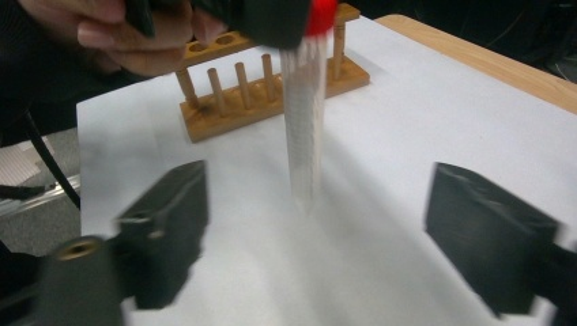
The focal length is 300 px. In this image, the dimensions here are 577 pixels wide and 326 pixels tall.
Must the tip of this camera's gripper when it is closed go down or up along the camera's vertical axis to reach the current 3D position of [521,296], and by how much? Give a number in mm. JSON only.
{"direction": "down", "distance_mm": 24}

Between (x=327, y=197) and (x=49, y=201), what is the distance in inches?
52.15

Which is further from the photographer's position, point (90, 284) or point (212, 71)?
point (212, 71)

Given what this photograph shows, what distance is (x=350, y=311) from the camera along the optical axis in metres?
0.204

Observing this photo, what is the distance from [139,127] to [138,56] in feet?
0.788

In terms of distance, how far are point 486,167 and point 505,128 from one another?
7.0cm

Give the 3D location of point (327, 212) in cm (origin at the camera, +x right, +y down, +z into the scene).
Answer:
(3.5, 4.4, 26.2)

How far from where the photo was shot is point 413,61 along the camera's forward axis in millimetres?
424

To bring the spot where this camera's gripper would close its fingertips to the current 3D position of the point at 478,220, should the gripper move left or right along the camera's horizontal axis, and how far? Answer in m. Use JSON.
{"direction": "right", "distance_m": 0.040}

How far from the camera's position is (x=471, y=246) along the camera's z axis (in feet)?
0.258

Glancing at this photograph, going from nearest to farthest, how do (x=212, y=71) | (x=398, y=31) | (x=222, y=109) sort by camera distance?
(x=212, y=71) < (x=222, y=109) < (x=398, y=31)

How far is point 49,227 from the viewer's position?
1.070 metres

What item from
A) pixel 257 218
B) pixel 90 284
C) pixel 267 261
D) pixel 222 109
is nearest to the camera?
pixel 90 284

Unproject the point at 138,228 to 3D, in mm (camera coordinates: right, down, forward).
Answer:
(-32, 14, 63)

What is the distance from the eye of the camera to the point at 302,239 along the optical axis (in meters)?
0.246

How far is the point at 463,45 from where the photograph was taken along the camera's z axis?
1.596 ft

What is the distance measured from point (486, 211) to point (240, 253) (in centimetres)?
20.0

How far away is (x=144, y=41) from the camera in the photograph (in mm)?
149

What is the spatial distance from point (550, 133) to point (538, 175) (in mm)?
68

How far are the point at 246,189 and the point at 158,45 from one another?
0.531 ft

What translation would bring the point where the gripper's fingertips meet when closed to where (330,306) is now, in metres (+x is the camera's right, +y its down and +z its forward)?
(0.021, 0.095, 0.095)

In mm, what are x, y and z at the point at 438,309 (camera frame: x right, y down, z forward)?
(103, 100, 200)

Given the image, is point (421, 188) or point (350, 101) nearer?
point (421, 188)

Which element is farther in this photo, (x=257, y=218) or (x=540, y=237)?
(x=257, y=218)

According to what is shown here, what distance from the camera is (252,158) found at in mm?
318

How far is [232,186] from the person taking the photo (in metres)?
0.292

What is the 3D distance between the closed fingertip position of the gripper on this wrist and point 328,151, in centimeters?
20.6
